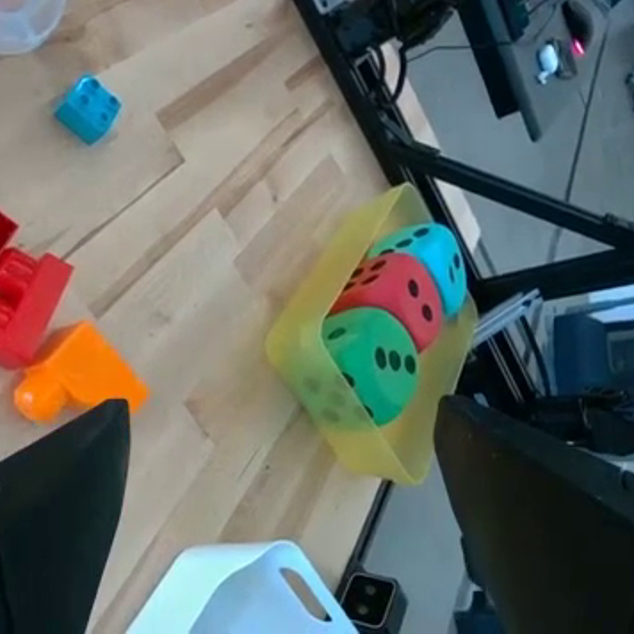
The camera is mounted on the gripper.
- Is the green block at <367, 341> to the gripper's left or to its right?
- Confirmed: right.
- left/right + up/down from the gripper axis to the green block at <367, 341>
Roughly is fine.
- Go 9 cm right and 12 cm down.
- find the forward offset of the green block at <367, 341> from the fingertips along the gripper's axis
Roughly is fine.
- 34 cm in the pointing direction.
